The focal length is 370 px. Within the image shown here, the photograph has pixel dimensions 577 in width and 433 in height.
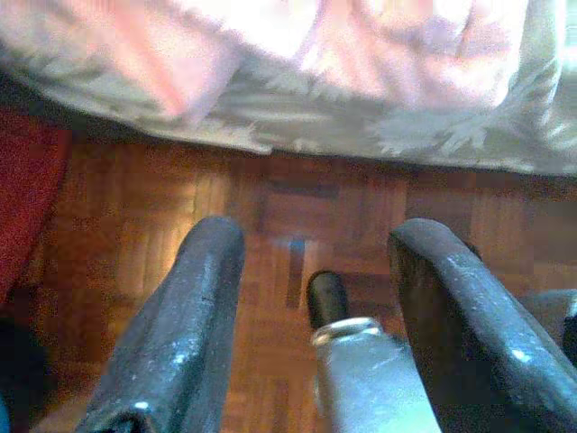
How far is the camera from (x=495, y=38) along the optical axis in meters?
0.226

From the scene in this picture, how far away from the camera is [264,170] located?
663 mm

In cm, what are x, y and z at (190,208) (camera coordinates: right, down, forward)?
(-17.9, -1.1, 66.2)

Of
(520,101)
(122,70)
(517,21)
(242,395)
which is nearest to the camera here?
(517,21)

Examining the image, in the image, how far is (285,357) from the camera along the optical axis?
2.191 feet

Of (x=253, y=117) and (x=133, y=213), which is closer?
(x=253, y=117)

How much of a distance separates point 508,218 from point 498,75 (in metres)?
0.530

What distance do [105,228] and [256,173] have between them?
0.957 feet

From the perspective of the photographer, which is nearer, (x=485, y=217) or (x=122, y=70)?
(x=122, y=70)

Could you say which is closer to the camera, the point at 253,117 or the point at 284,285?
the point at 253,117

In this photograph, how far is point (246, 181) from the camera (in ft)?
2.174

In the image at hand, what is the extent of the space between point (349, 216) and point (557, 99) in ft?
1.325

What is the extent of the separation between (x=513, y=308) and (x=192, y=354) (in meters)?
0.054

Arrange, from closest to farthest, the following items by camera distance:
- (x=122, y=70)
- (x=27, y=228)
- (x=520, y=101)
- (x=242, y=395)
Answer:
1. (x=122, y=70)
2. (x=520, y=101)
3. (x=27, y=228)
4. (x=242, y=395)

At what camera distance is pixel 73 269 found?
657mm

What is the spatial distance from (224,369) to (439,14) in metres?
0.225

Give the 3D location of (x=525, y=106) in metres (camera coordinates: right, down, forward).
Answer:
(0.202, -0.092, 0.305)

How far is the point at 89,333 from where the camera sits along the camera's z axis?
660 mm

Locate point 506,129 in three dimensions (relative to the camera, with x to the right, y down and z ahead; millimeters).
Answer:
(221, -87, 363)

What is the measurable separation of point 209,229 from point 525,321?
6.8cm

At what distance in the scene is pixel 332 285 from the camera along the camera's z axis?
0.641 meters

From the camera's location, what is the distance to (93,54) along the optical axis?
0.256 m

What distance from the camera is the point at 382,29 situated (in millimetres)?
225
